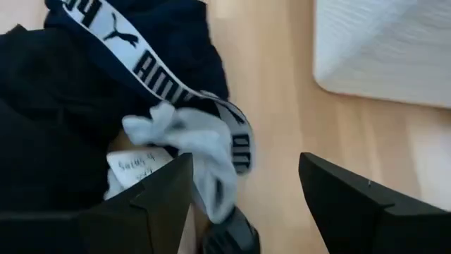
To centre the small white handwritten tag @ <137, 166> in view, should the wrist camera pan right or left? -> Left.
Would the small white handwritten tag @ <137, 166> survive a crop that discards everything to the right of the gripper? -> Yes.
